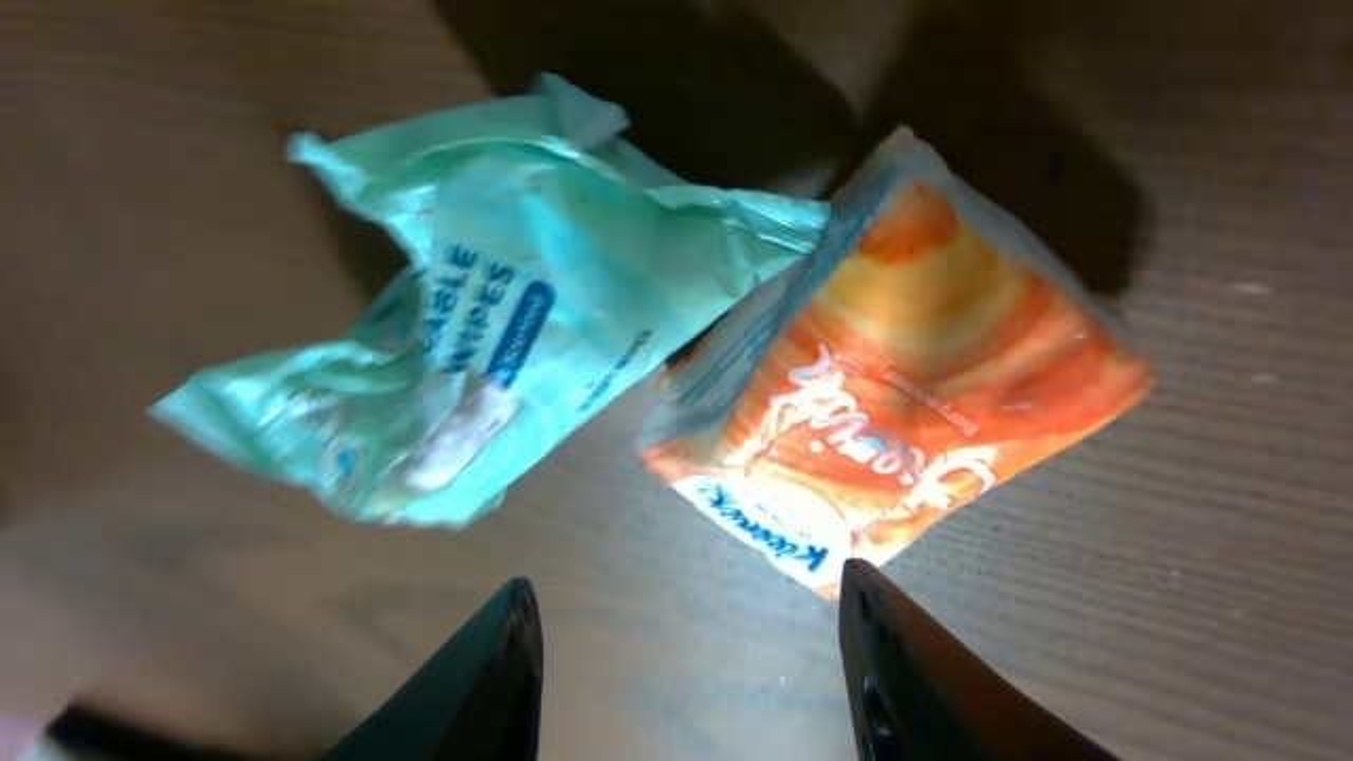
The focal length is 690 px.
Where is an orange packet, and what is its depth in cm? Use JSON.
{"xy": [922, 360], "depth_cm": 10.1}
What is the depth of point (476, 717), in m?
0.068
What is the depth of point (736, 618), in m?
0.191
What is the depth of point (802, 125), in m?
0.121
